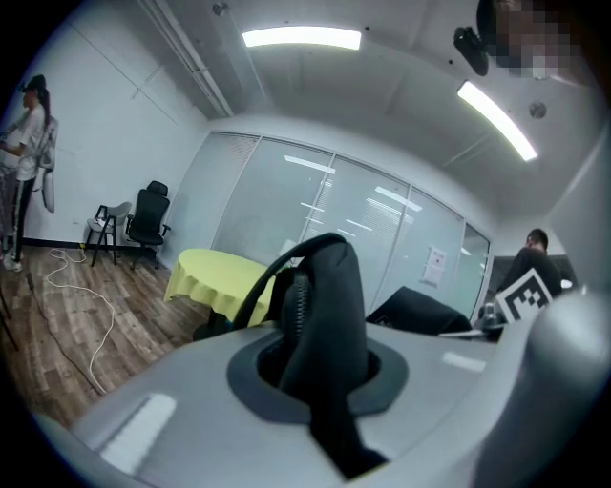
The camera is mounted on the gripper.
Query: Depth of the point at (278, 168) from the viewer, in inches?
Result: Roughly 70 inches from the viewpoint.
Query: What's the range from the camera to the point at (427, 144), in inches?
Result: 65 inches from the camera.
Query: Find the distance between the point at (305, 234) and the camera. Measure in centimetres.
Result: 169 centimetres, roughly.
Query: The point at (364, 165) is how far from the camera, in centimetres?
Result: Maybe 172 centimetres.
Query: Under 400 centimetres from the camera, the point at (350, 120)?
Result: yes
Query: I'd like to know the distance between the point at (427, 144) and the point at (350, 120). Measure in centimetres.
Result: My estimate is 132 centimetres.
